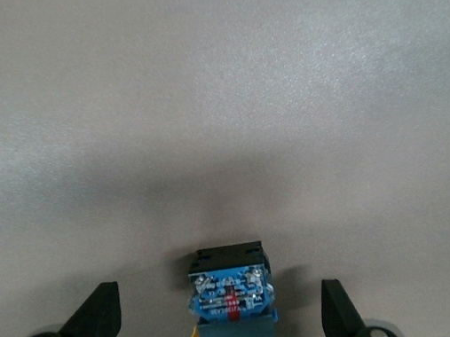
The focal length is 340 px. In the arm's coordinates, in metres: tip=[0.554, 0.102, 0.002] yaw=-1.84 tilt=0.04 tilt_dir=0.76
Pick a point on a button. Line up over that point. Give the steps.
Button: at (228, 299)
Spot straight below the gripper: (220, 286)
Error right in the picture ≈ 0.005 m
Error up in the picture ≈ 0.004 m
Picture right, in the arm's axes = (cos(yaw), sin(yaw)) = (cos(-1.84), sin(-1.84)) = (-0.266, -0.964)
Picture up, in the arm's axes = (-sin(yaw), cos(yaw)) = (0.964, -0.266)
Move = error right · picture right + error up · picture up = 0.005 · (-0.266, -0.964) + 0.004 · (0.964, -0.266) = (0.003, -0.006) m
Target = tip + move = (0.554, 0.102) + (0.003, -0.006) = (0.557, 0.096) m
Length of the move = √(0.003² + (-0.006)²) = 0.007 m
Lined up before the move (within 0.02 m)? 0.007 < 0.02, so yes
